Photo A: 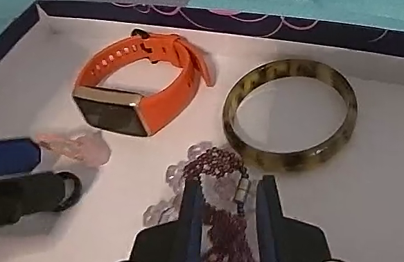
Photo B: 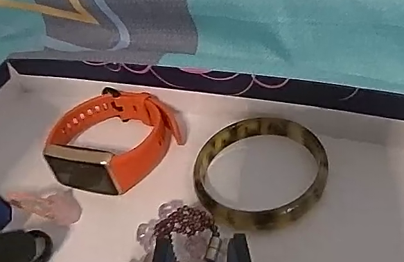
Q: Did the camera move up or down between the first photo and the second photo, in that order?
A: up
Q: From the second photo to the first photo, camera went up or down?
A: down
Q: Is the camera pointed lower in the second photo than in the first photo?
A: no
